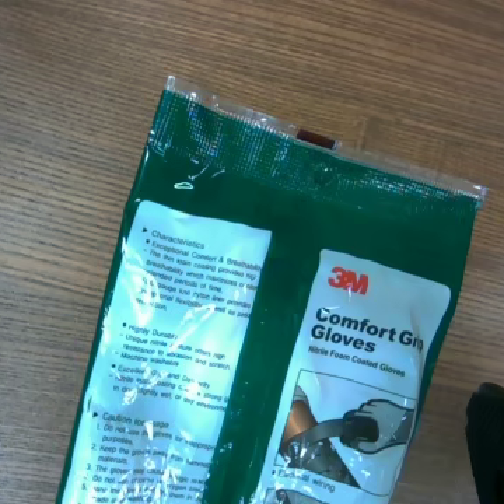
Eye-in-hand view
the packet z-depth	17.1 centimetres
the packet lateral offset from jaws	2.2 centimetres to the right
